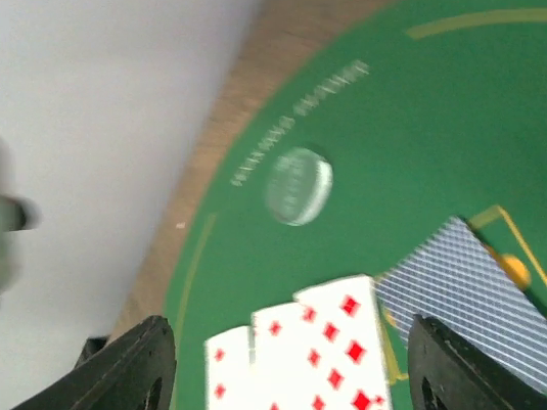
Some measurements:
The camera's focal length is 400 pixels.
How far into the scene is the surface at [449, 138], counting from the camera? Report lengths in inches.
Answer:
approx. 8.9 in
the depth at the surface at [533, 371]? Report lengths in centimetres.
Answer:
approx. 16.3 cm
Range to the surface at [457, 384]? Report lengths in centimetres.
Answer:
approx. 7.2 cm
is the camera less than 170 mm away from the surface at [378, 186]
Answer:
no
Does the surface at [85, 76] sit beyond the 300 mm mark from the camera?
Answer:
yes
